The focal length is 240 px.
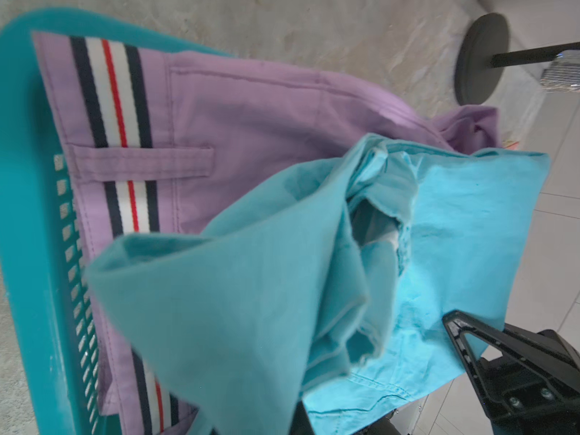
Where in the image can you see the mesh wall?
(74, 263)

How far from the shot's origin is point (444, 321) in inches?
8.89

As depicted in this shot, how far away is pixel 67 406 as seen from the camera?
117mm

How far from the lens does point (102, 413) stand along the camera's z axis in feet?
0.45

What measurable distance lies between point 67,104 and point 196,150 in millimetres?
48

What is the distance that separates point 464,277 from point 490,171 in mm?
90

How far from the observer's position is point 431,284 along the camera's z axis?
0.687 ft

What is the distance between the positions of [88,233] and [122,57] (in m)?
0.07

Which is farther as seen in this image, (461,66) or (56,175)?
(461,66)

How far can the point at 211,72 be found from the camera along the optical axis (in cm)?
10.1

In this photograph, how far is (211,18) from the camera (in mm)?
192

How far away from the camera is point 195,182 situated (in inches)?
4.52

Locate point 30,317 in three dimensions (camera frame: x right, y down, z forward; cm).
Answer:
(-11.7, 4.2, 9.9)

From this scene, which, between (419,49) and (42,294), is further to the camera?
(419,49)

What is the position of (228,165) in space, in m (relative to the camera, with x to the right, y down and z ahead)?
(-0.031, -0.024, 0.118)

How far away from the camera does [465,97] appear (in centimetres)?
40.8

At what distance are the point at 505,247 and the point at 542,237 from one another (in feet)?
1.90

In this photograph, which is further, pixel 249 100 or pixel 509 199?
pixel 509 199
